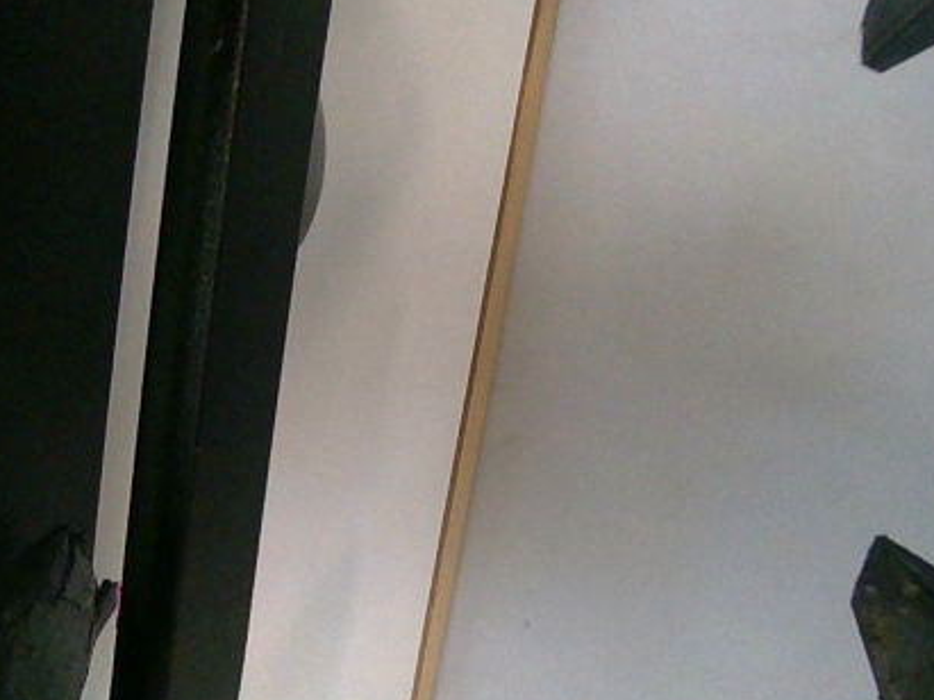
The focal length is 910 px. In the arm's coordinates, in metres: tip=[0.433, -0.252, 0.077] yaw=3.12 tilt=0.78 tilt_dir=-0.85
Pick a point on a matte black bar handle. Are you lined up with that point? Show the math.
Matte black bar handle: at (228, 310)
Going straight down, the gripper lands at: (729, 519)
Gap right in the image ≈ -0.004 m
Gap up in the image ≈ 0.029 m
Image right, in the arm's axes = (cos(yaw), sin(yaw)) = (cos(3.12), sin(3.12)) = (-1.000, 0.022)
Image up, in the arm's axes = (-sin(yaw), cos(yaw)) = (-0.022, -1.000)
Move = gap right × image right + gap up × image up = -0.004 × (-1.000, 0.022) + 0.029 × (-0.022, -1.000) = (0.003, -0.029) m
Target = tip + move = (0.433, -0.252) + (0.003, -0.029) = (0.436, -0.281) m
Distance to move = √(0.003² + (-0.029)²) = 0.029 m
Lined up (within 0.02 m)? 0.029 ≥ 0.02, so no
